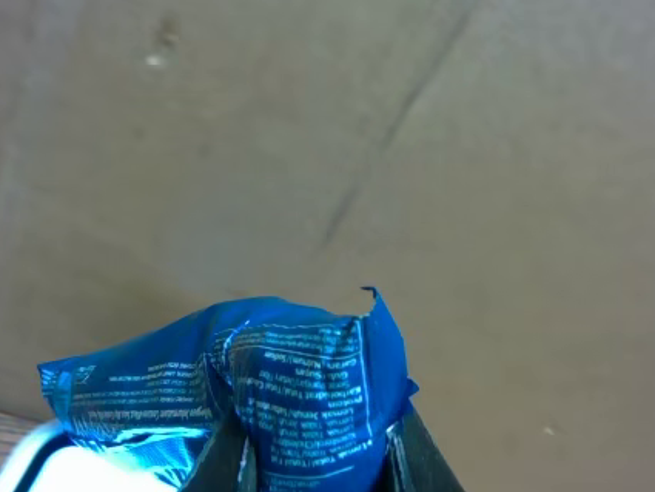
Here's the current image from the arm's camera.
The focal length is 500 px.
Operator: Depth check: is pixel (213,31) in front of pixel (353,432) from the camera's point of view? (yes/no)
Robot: No
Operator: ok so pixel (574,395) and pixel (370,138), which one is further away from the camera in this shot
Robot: Pixel (574,395)
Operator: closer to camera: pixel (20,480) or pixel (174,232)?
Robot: Pixel (20,480)
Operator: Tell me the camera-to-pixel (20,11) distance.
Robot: 18.4 centimetres
